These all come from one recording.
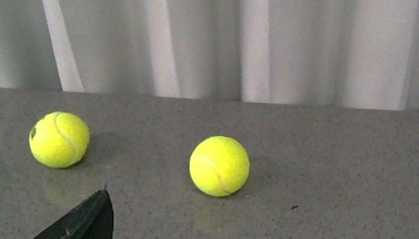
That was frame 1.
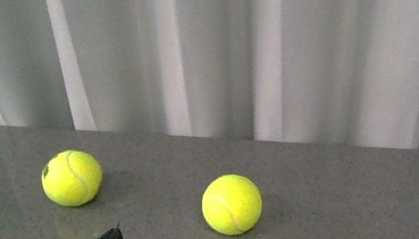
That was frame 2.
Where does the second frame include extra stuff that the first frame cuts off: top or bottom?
top

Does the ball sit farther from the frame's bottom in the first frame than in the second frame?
yes

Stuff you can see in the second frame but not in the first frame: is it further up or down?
up

